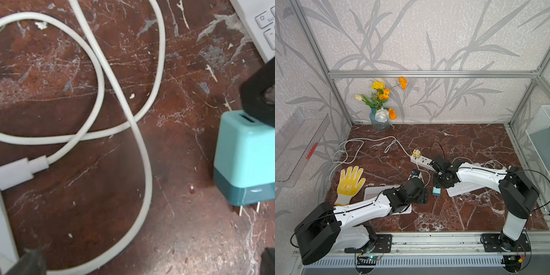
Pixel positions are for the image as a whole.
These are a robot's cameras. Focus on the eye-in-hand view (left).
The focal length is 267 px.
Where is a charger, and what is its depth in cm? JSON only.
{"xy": [252, 159], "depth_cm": 14.1}
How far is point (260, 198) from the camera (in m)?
0.151
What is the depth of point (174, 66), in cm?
17.5
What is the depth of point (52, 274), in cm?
13.5
